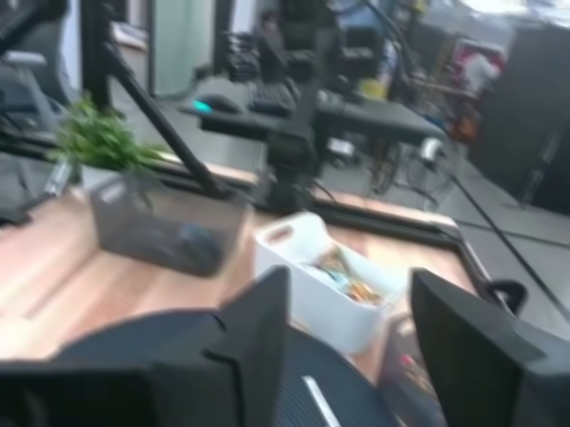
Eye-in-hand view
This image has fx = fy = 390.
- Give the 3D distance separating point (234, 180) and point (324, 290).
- 0.445 metres
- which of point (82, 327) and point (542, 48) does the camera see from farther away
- point (542, 48)
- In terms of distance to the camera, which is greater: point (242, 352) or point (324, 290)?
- point (324, 290)
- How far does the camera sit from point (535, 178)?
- 3.408 metres
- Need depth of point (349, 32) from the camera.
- 0.451 metres
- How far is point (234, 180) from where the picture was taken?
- 0.829 metres
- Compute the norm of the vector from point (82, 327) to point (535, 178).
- 3.950 metres
